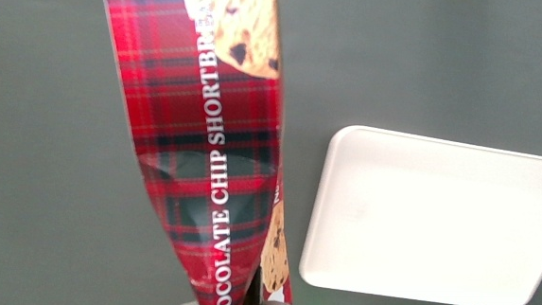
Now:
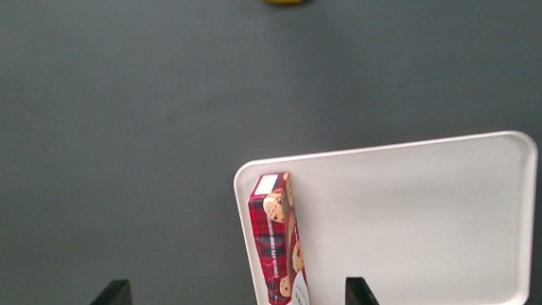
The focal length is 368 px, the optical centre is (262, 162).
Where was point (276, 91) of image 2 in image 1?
[410, 64]
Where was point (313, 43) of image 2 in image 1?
[462, 30]
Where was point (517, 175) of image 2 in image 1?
out of view
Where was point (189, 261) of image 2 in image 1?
hidden
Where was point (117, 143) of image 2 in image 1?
hidden
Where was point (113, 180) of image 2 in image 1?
hidden
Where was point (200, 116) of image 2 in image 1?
[327, 64]
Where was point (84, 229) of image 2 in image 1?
hidden
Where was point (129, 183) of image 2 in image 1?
hidden
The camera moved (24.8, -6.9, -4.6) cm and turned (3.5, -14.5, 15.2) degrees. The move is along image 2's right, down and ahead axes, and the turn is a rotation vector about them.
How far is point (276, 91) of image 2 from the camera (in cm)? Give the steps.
Same point in image 1: (410, 64)
Lens distortion: small
Without the rotation = (410, 64) rotated by (-3.5, 14.5, -15.2) degrees = (494, 23)
Disparity in x = 494 − 276 = 218 px
Pixels from centre = 494 − 262 = 232 px
Depth = (focal length × move right − pixels from centre × move ahead) / disparity = (368 × 24.8 − 232 × (-4.6)) / 218 = (9126.4 − (-1067.2)) / 218 = 10193.6 / 218 = 46.8 cm
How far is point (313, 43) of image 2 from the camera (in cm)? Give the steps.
Same point in image 1: (462, 30)
Lens distortion: small
Without the rotation = (462, 30) rotated by (-3.5, 14.5, -15.2) degrees = (547, -34)
Disparity in x = 547 − 313 = 234 px
Pixels from centre = 547 − 262 = 285 px
Depth = (focal length × move right − pixels from centre × move ahead) / disparity = (368 × 24.8 − 285 × (-4.6)) / 234 = (9126.4 − (-1311)) / 234 = 10437.4 / 234 = 44.6 cm
